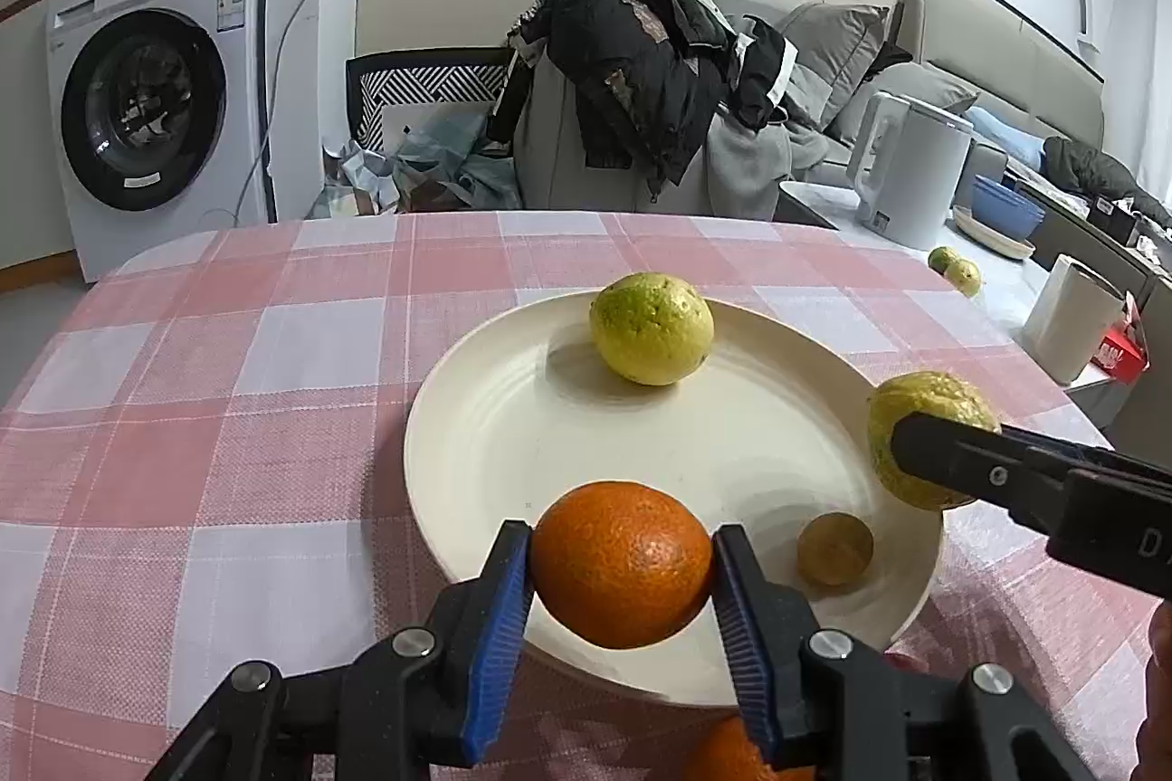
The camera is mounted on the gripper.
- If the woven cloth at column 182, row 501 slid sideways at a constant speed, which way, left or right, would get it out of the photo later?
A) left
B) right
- B
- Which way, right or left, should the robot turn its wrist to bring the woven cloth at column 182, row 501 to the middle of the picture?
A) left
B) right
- A
